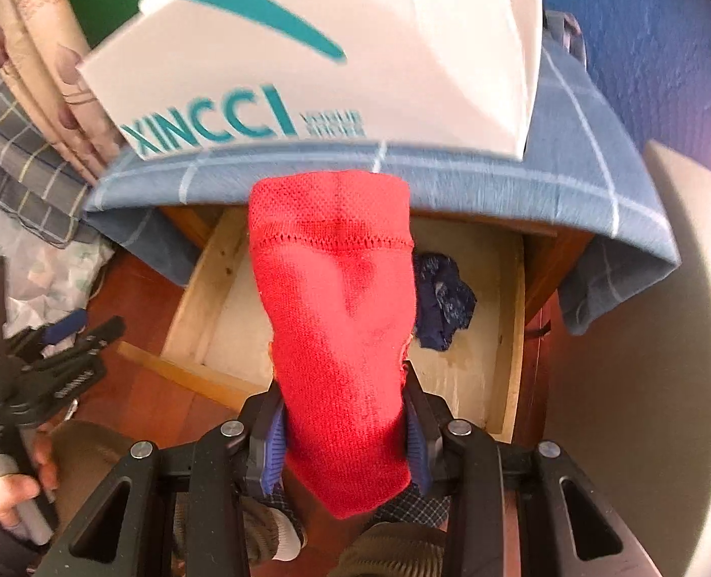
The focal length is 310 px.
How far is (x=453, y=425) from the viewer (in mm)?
78

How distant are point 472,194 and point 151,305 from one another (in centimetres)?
88.3

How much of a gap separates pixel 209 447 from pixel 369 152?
0.478ft

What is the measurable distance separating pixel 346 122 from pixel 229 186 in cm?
7.7

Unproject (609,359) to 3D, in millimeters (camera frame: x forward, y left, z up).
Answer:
(241, -270, -75)

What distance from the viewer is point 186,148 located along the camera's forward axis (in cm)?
18.6

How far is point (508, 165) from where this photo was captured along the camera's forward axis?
5.07 inches

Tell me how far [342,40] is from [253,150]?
3.67 inches

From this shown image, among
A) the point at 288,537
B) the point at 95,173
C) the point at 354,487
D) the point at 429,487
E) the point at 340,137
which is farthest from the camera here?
the point at 95,173

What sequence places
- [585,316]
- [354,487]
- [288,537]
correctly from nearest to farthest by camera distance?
[354,487], [585,316], [288,537]

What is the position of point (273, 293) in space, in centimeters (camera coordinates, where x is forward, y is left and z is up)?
(9.1, 2.5, -0.1)

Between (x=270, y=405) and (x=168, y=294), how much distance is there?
0.818 meters

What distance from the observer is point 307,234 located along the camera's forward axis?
9.1cm

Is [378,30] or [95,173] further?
[95,173]

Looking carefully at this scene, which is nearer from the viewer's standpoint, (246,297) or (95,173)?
(246,297)

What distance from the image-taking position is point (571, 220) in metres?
0.115

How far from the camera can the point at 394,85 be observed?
4.56 inches

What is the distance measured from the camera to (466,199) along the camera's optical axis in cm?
13.1

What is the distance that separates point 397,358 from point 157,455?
7.7 cm

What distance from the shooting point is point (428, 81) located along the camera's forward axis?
109 mm

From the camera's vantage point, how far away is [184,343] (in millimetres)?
320

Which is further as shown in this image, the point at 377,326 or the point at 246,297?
the point at 246,297

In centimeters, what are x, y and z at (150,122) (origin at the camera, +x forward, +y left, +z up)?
(16.6, 14.8, 12.2)
